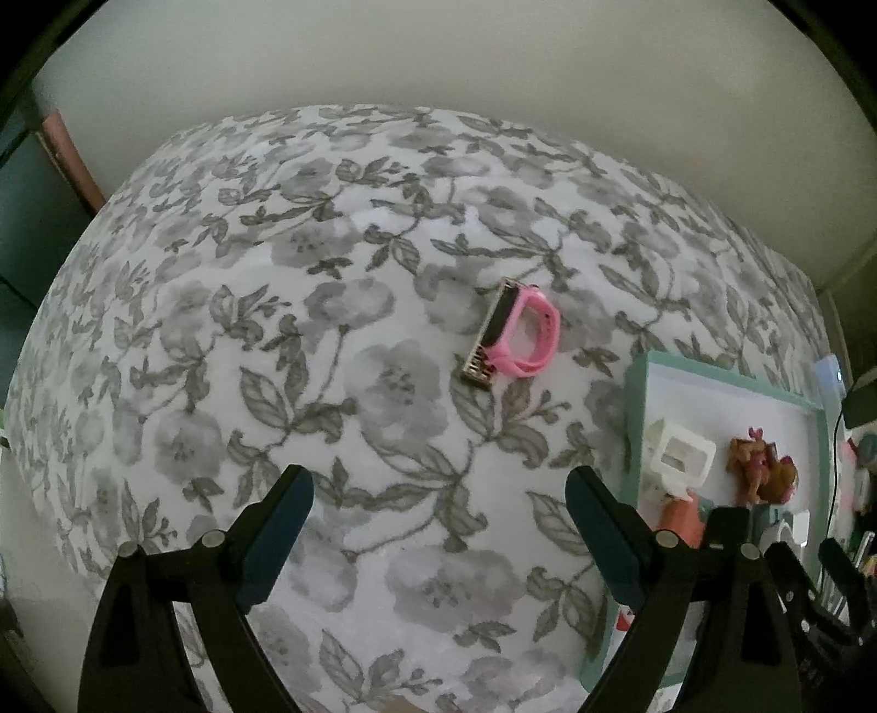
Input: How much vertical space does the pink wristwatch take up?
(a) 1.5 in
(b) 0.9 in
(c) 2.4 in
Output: a
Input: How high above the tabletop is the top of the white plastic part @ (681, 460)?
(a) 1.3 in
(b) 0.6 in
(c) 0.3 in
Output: a
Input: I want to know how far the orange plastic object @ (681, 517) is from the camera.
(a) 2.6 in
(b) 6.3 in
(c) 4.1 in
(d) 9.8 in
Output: b
